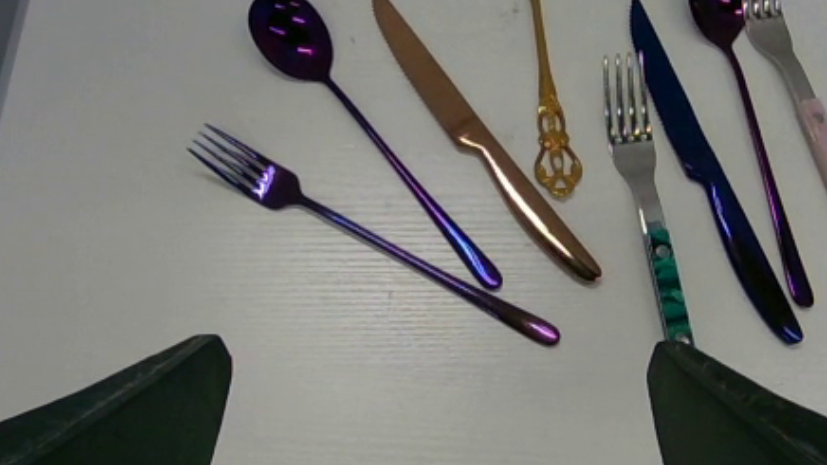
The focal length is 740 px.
Turned upside down, would this picture show the dark blue knife @ 685,133 on the gripper's left? yes
To set a block down between the dark blue knife @ 685,133 and the copper knife @ 444,101 in the image, which side of the dark blue knife @ 685,133 should it go on, right or left? left
